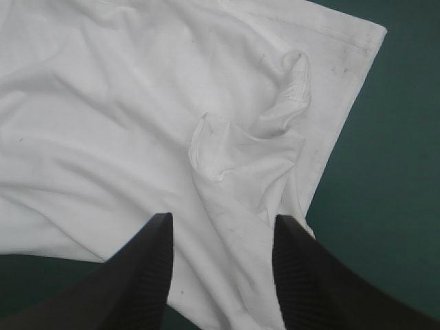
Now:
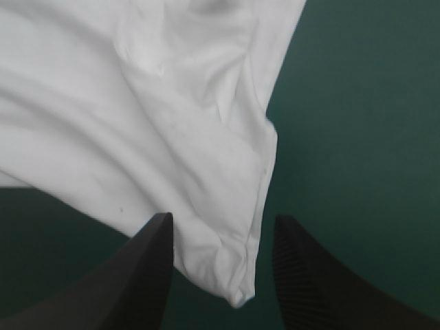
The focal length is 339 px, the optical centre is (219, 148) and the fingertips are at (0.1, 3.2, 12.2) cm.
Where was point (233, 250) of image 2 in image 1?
out of view
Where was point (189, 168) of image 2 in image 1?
[243, 269]
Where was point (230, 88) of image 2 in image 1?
[278, 195]
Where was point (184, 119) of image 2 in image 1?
[241, 225]
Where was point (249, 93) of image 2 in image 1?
[293, 199]
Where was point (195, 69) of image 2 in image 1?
[251, 179]
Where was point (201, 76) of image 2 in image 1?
[255, 187]
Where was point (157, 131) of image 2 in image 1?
[218, 233]
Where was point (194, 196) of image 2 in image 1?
[244, 293]
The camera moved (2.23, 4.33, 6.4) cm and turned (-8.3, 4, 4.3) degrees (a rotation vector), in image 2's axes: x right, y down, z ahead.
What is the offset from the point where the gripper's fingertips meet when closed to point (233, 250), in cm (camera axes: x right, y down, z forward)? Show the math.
Same point in image 1: out of view, so can't triangulate
Depth by eye ~ 24.8 cm
Right of the camera = (x - centre x) * depth / focal length = (233 - 219) * 24.8 / 339 = 1.0 cm
Down from the camera = (y - centre y) * depth / focal length = (250 - 148) * 24.8 / 339 = 7.5 cm
From the fingertips = (right, down, depth) - fingertips = (1.0, 7.5, 24.8) - (0.1, 3.2, 12.2) = (0.9, 4.3, 12.6) cm
Between the fingers? no
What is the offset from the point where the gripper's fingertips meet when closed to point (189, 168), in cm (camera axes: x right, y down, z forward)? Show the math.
Same point in image 1: (243, 269)
Lens distortion: small
With the camera's turn undone = (243, 269) rotated by (8.3, -4, -4.3) degrees = (226, 215)
Shift in y = 215 - 168 = 47 px
Pixels from centre = 215 - 148 = 67 px
Depth = (focal length * move down - pixels from centre * move ahead) / shift = (339 * 4.33 - 67 * 6.4) / 47 = (1467.87 - 428.8) / 47 = 1039.07 / 47 = 22.1 cm
Right of the camera = (x - centre x) * depth / focal length = (189 - 219) * 22.1 / 339 = -2.0 cm
Down from the camera = (y - centre y) * depth / focal length = (168 - 148) * 22.1 / 339 = 1.3 cm
From the fingertips = (right, down, depth) - fingertips = (-2.0, 1.3, 22.1) - (0.1, 3.2, 12.2) = (-2.1, -1.9, 9.9) cm
Between the fingers? no
